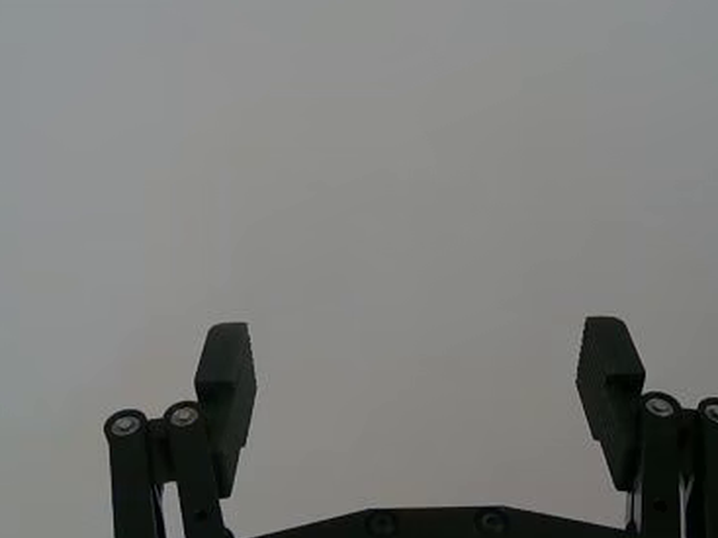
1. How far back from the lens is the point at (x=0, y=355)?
33.7 cm
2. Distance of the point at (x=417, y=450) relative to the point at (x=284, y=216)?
13.9 cm
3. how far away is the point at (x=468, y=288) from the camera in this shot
40.0 cm
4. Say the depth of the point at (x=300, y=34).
35.8 cm
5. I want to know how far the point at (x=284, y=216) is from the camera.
36.7 cm
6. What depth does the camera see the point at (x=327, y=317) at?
37.9 cm
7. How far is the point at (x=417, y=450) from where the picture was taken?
39.6 cm
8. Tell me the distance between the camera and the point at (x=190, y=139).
35.1 cm
